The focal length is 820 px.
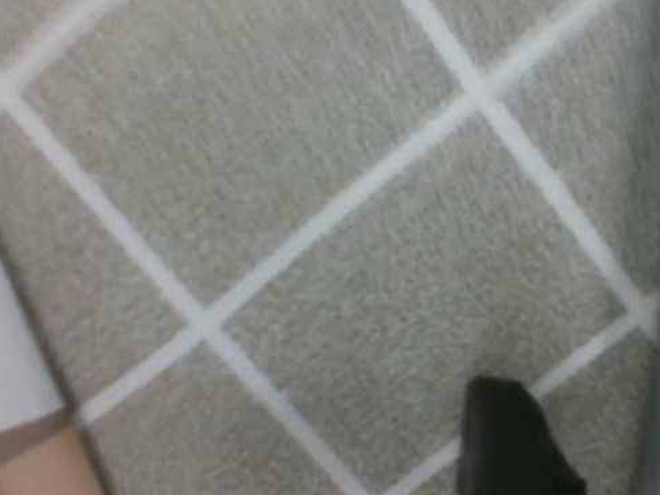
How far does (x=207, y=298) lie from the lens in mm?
115

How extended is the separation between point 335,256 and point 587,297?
3.6 cm

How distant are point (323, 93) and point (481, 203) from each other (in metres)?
0.026

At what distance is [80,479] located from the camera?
0.385ft

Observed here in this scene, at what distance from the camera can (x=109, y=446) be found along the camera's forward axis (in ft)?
0.388

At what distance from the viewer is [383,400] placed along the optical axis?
119 millimetres

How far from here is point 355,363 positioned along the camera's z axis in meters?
0.118

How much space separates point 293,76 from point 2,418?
0.062 m

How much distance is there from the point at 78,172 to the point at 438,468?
66 millimetres

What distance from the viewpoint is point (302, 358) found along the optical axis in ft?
0.385

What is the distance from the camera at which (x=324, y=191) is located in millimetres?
113

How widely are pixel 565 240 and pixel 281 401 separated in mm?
46

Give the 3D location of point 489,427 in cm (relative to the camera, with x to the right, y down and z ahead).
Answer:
(1.9, 2.1, 9.7)

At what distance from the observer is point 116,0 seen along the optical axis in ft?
0.350

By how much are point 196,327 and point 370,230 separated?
0.092ft

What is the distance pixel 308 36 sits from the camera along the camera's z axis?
109 millimetres

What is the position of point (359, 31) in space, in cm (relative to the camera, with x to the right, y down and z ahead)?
(0.4, -2.8, 10.9)

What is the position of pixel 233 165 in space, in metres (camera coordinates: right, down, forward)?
(-0.013, -0.011, 0.111)
